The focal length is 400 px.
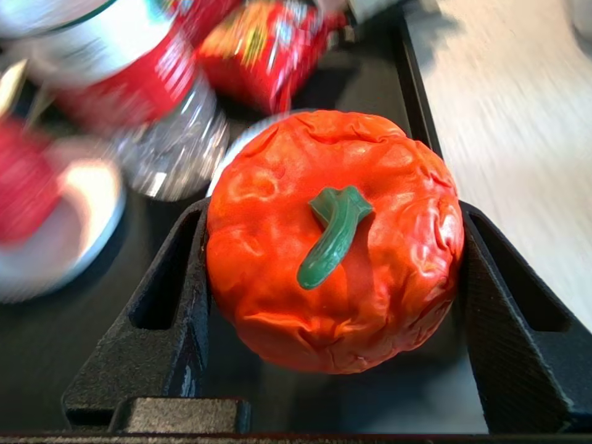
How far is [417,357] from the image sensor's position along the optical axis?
200mm

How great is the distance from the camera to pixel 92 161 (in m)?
0.30

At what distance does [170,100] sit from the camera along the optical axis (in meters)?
0.22

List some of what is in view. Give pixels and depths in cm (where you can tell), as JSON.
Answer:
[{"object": "red snack bag", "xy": [261, 49], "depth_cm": 25.5}, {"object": "black tray", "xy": [28, 346]}, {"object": "clear bottle", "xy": [150, 104]}, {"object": "orange fruit", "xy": [335, 240]}, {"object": "white saucer", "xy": [83, 234]}]

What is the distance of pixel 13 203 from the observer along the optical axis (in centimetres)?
24.3

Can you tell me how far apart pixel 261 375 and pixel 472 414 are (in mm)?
105

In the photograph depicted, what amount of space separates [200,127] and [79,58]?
0.08 m

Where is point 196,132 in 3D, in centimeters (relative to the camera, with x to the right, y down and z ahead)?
(-6.3, -5.7, 25.1)

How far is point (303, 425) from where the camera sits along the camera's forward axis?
19.4 centimetres

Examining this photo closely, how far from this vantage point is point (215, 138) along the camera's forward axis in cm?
26.9

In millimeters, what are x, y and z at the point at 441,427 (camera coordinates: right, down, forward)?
(69, 97, 185)

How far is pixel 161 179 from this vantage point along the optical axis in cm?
26.3

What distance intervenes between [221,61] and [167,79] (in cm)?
6.1

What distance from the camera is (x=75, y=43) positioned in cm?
17.5
